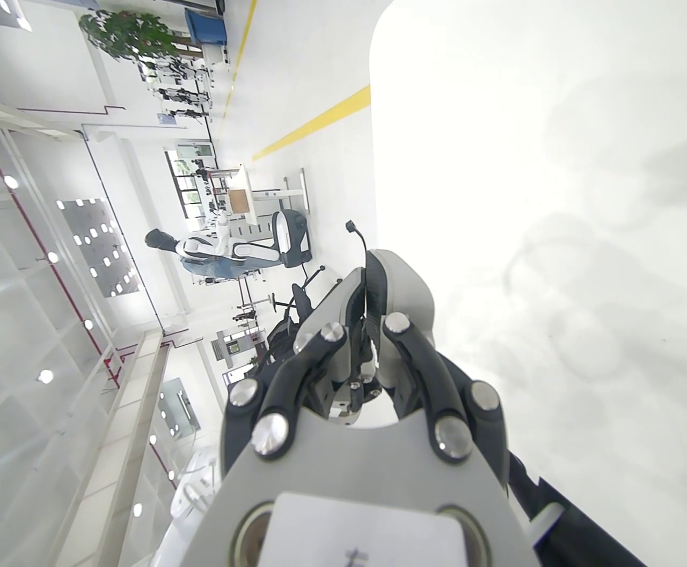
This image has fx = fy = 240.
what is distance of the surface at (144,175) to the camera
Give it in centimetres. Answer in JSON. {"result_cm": 525.8}
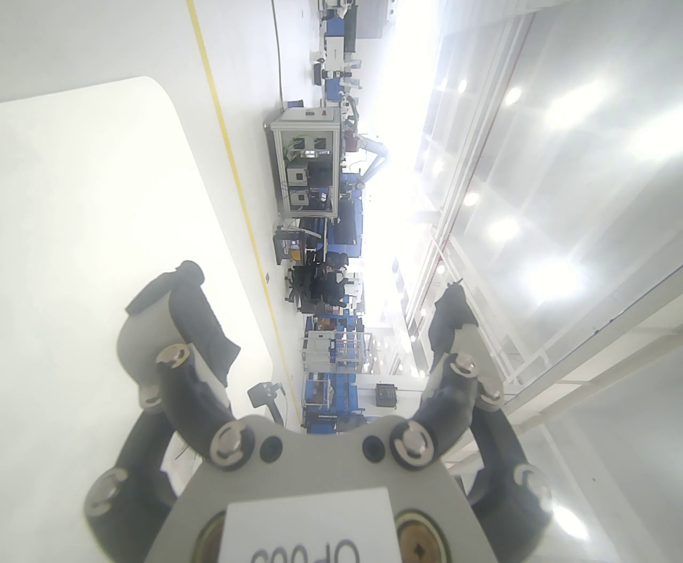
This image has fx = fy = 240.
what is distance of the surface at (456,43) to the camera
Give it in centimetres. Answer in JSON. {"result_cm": 567.5}
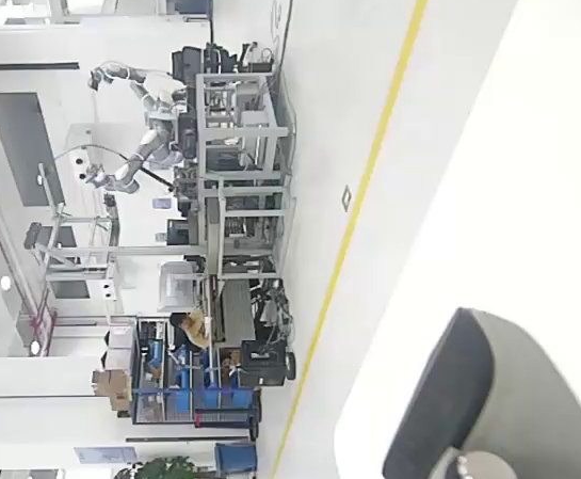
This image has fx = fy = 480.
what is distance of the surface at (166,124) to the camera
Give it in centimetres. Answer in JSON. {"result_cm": 443.1}
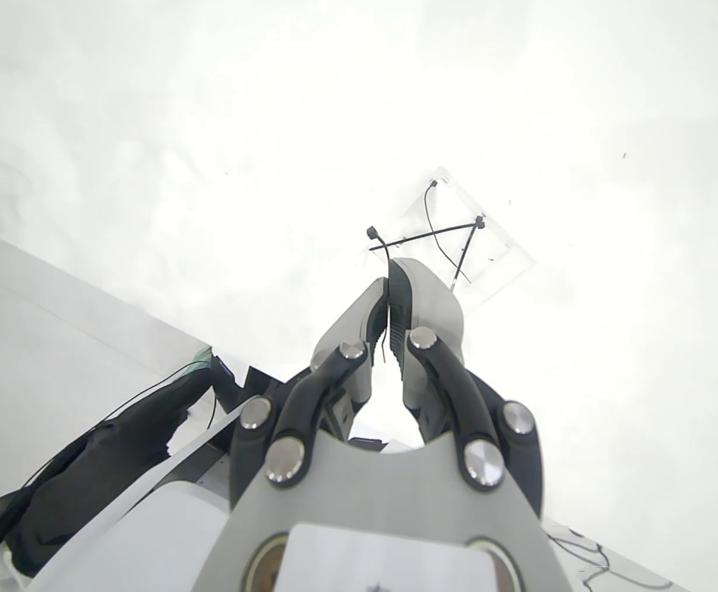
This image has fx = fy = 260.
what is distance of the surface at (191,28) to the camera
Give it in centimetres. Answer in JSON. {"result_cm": 20.2}
